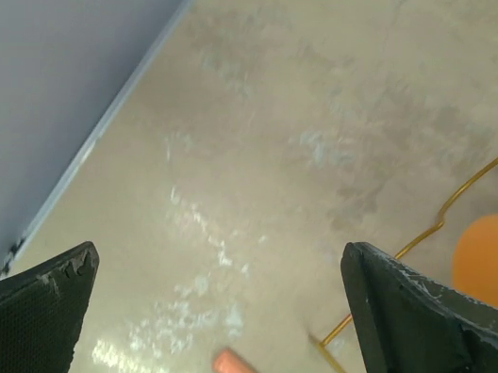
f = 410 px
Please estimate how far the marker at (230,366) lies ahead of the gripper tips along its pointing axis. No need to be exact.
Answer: 5 centimeters.
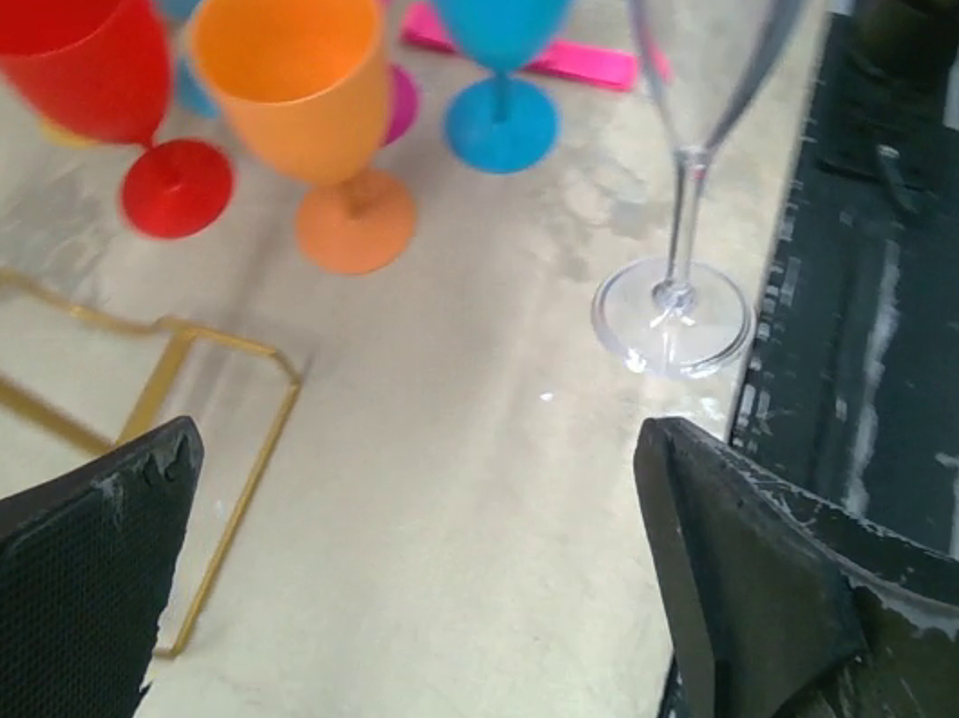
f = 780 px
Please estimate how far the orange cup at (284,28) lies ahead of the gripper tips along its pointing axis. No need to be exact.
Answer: 27 centimeters.
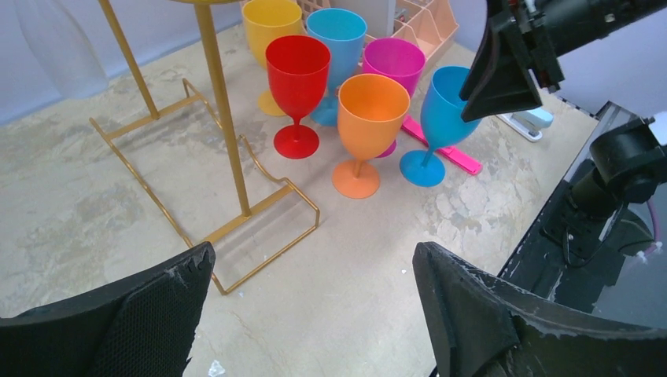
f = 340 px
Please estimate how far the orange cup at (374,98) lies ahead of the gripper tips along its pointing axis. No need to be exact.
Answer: 30 centimeters.
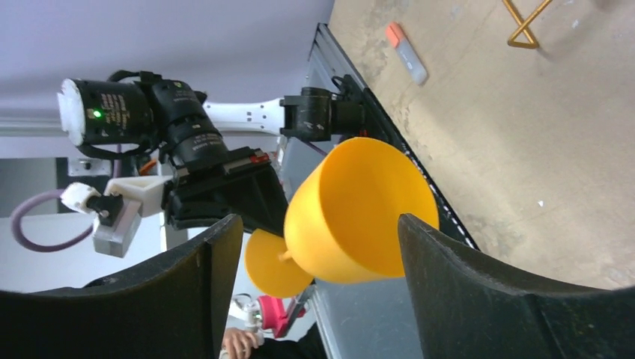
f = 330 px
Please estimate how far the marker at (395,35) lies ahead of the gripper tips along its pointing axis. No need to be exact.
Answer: 40 centimeters.
